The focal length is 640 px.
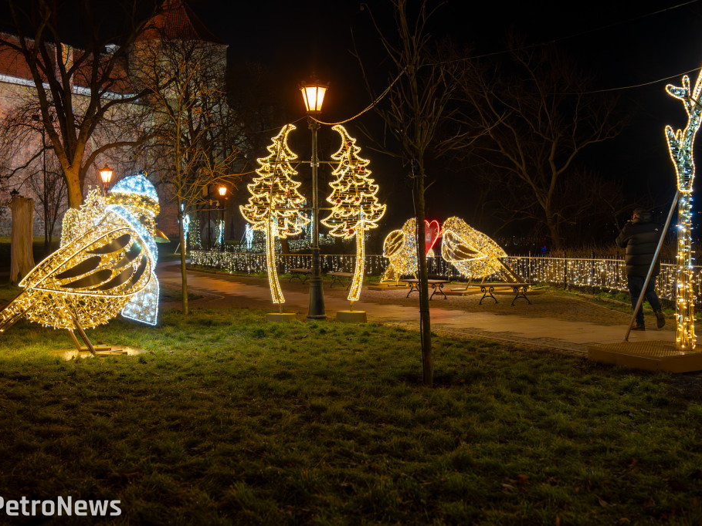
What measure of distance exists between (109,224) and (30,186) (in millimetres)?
36557

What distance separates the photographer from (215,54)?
40.1 m

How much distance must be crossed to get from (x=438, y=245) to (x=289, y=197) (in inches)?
790

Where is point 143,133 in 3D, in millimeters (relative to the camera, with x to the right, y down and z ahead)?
(-6704, -4176, 20695)

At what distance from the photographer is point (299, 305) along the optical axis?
52.3 ft

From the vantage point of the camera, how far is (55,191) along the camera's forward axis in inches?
1716

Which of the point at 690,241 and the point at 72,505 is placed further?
the point at 690,241

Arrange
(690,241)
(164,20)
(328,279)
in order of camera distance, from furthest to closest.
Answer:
(164,20)
(328,279)
(690,241)

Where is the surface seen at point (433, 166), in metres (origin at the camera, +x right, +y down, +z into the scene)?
(5.13, -6.01, 39.62)

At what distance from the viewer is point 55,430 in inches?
203

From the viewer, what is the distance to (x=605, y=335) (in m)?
9.96

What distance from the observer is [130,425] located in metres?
5.30

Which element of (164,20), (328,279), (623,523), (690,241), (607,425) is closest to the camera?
(623,523)

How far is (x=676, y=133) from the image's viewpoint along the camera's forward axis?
7.59 meters

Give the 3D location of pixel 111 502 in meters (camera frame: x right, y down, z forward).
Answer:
(-1.42, 1.42, 3.81)

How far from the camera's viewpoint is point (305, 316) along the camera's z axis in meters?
13.4

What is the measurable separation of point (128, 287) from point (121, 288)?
0.14m

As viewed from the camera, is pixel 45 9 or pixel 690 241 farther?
pixel 45 9

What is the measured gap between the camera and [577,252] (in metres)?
19.7

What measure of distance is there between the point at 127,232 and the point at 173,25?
42.6 metres

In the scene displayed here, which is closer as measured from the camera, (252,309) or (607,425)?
(607,425)

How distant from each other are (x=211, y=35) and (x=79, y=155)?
37.8m

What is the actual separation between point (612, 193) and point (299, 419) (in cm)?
3298
